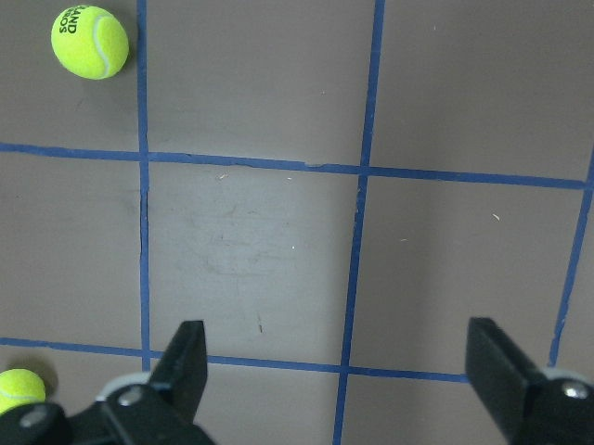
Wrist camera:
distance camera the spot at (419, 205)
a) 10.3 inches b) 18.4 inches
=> b)
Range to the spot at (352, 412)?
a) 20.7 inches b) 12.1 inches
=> a)
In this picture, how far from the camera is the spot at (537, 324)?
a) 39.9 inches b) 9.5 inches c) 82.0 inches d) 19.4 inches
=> d)
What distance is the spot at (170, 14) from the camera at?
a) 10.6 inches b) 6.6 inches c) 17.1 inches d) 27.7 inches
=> c)
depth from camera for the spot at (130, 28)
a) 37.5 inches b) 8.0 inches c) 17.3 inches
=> c)
